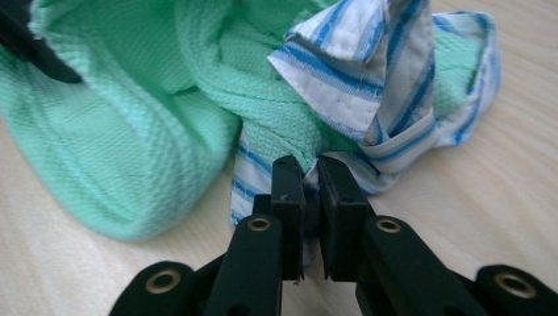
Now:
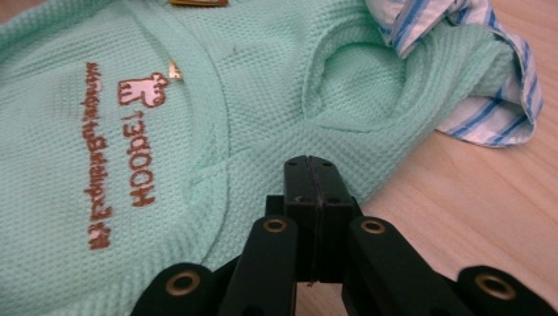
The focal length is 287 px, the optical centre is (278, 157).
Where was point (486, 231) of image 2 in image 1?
out of view
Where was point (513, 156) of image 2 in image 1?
out of view
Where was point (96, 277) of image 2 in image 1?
out of view
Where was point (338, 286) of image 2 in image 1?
on the gripper
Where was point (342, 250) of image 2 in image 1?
on the gripper
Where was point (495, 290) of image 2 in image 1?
on the gripper
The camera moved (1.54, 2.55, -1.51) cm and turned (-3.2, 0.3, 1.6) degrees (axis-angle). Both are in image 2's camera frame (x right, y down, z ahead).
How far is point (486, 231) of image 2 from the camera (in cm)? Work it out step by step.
Match in image 1: out of view, so can't triangulate
Depth ≈ 11.1 cm
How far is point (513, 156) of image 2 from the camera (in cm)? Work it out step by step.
Match in image 1: out of view, so can't triangulate
Depth ≈ 12.4 cm
